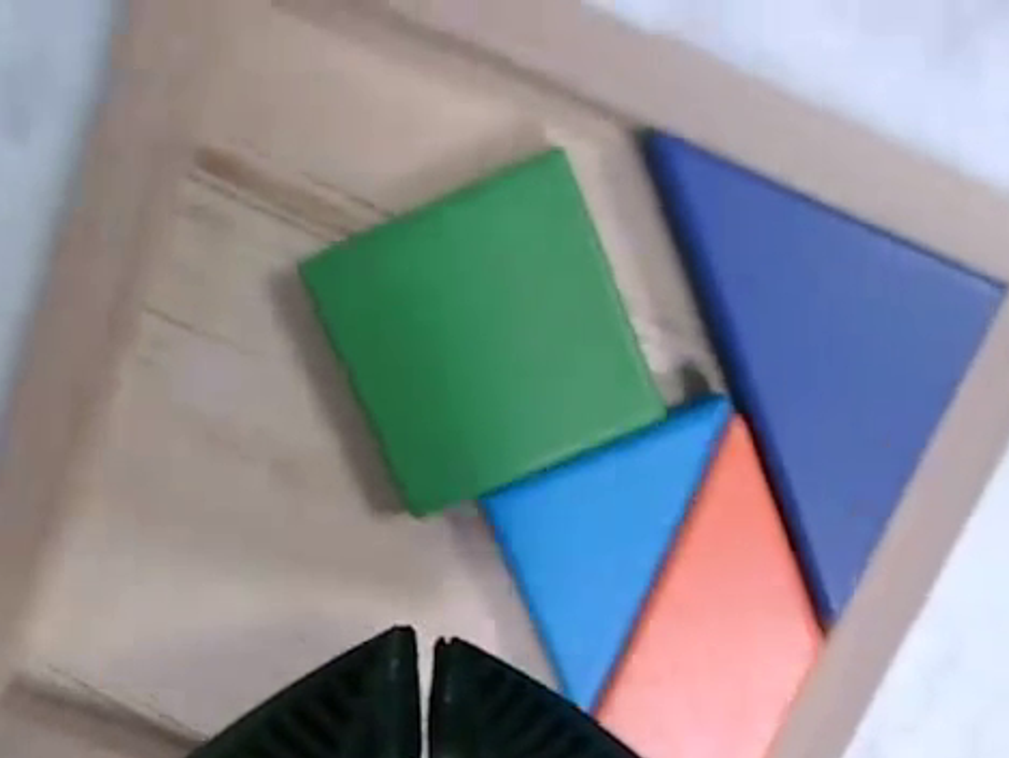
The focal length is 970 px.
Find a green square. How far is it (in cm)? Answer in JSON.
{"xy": [474, 317], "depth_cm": 11.9}
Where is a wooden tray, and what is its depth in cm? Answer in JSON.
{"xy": [192, 532], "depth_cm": 13.2}
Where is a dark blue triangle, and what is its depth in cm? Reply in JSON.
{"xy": [846, 332], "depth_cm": 11.9}
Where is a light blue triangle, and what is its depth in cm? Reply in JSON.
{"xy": [588, 526], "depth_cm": 12.4}
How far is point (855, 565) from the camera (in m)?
0.125
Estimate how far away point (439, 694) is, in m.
0.116
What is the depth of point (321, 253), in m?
0.118
